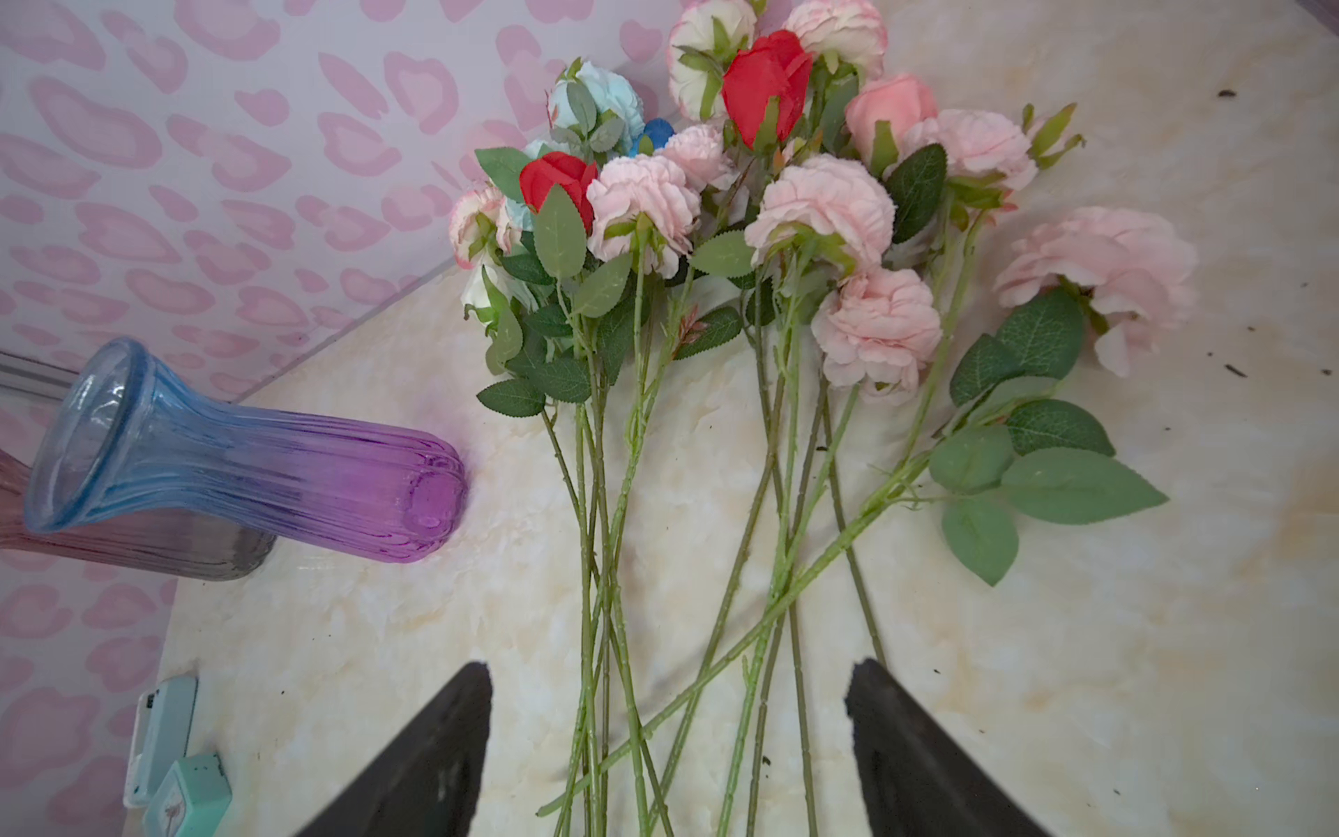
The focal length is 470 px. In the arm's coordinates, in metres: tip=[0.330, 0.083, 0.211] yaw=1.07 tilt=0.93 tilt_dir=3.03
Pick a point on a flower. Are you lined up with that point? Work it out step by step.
Flower: at (876, 321)
Where the gripper would land if it went straight down: (824, 638)
Gap right in the picture ≈ 0.054 m
Gap up in the picture ≈ 0.143 m
Picture right, in the arm's axes = (cos(yaw), sin(yaw)) = (cos(1.07), sin(1.07)) = (0.480, 0.877)
Picture up, in the arm's axes = (-sin(yaw), cos(yaw)) = (-0.877, 0.480)
Move = gap right · picture right + gap up · picture up = 0.054 · (0.480, 0.877) + 0.143 · (-0.877, 0.480) = (-0.099, 0.116) m
Goal = tip + move = (0.330, 0.083) + (-0.099, 0.116) = (0.231, 0.199) m
Distance to move = √((-0.099)² + 0.116²) = 0.153 m
Lined up (within 0.02 m)? 0.153 ≥ 0.02, so no
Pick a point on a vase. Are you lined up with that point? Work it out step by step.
Vase: at (141, 440)
Where the gripper would land if it went straight down: (824, 638)
Gap right in the picture ≈ -0.334 m
Gap up in the picture ≈ 0.102 m
Picture right, in the arm's axes = (cos(yaw), sin(yaw)) = (cos(1.07), sin(1.07)) = (0.480, 0.877)
Picture up, in the arm's axes = (-sin(yaw), cos(yaw)) = (-0.877, 0.480)
Move = gap right · picture right + gap up · picture up = -0.334 · (0.480, 0.877) + 0.102 · (-0.877, 0.480) = (-0.250, -0.244) m
Goal = tip + move = (0.330, 0.083) + (-0.250, -0.244) = (0.080, -0.161) m
Distance to move = √((-0.250)² + (-0.244)²) = 0.349 m
Lined up (within 0.02 m)? 0.349 ≥ 0.02, so no
